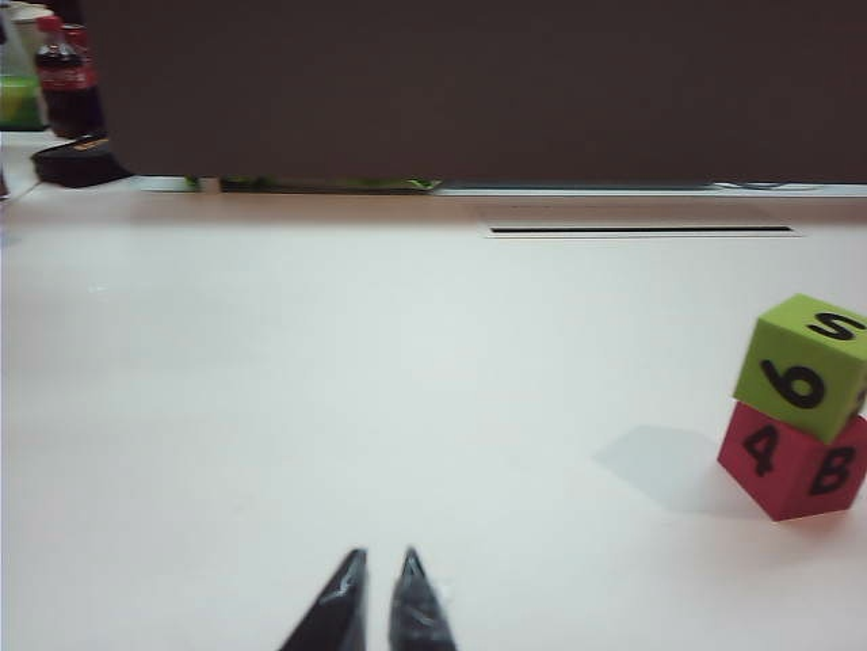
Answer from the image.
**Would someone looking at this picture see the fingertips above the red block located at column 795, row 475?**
No.

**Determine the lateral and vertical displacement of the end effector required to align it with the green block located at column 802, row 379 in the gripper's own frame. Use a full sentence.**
To line the gripper up with the green block located at column 802, row 379 in its own frame, it should move 7.2 in to the right and 3.5 in down.

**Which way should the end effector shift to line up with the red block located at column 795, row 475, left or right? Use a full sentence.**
The lateral correction needed for the red block located at column 795, row 475 is to the right.

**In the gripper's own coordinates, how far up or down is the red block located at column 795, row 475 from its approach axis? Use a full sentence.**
For the arm to point straight at the red block located at column 795, row 475, its up/down shift in the gripper's frame is 5.4 in down.

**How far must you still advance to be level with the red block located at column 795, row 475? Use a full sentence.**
Projected onto the approach axis, the distance from the fingertips to the red block located at column 795, row 475 comes to 6.8 in.

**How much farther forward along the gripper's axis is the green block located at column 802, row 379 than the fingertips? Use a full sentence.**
To be level with the green block located at column 802, row 379, the gripper must still advance 7.5 in.

